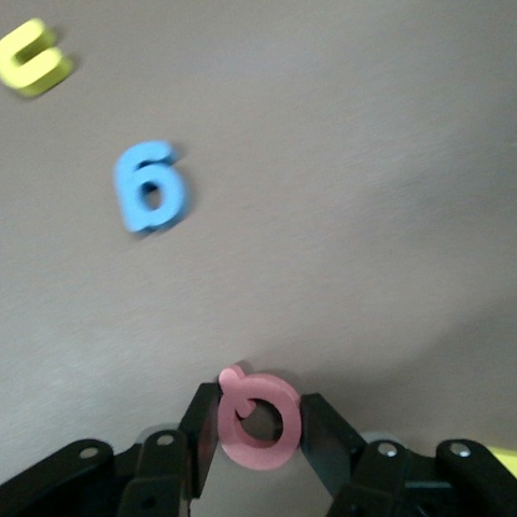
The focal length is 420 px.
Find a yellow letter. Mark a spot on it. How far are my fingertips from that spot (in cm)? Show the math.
Where the fingertips would meet: at (263, 421), depth ≈ 16.4 cm
Yellow letter: at (29, 65), depth ≈ 16.3 cm
Forward = object depth − fingertip depth = 16.3 − 16.4 = -0.1 cm
Right of the fingertips ≈ -9.2 cm
Down from the fingertips ≈ -14.0 cm
Straight-line distance = √(forward² + right² + down²) = √((-0.1)² + (-9.2)² + (-14.0)²) = 16.8 cm
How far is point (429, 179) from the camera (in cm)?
15.7
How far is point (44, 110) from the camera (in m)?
0.171
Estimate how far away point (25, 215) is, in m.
0.169
